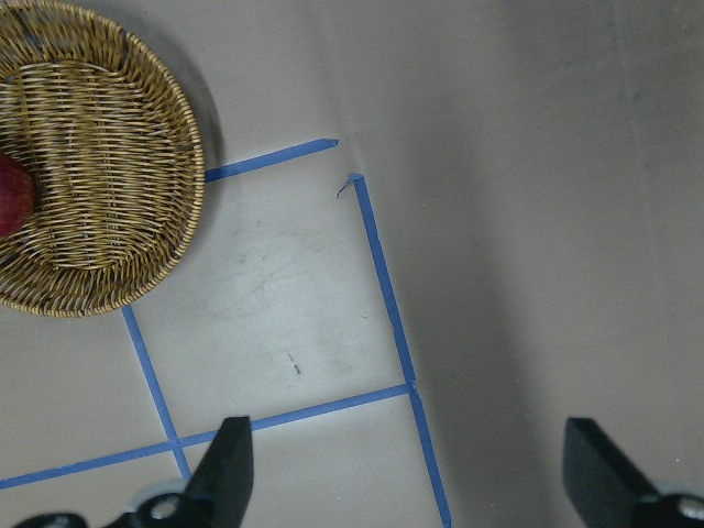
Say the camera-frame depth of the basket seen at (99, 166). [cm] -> 43.5
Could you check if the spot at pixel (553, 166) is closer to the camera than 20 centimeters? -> nope
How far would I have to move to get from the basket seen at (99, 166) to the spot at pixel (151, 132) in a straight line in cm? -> 5.5
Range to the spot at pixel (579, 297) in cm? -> 45.9
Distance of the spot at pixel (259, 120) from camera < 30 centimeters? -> nope
